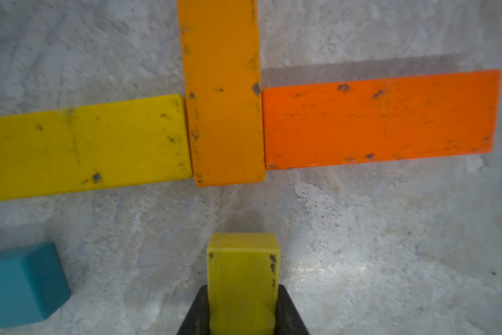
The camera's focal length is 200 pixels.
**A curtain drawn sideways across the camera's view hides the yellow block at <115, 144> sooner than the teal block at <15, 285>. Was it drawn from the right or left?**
Right.

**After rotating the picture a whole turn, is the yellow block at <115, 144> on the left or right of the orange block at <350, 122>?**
Left.

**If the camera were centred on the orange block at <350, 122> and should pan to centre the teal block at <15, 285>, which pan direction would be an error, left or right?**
Right.

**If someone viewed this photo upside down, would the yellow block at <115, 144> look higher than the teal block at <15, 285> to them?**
No.

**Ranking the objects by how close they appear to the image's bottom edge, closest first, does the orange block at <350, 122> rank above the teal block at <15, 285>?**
No.

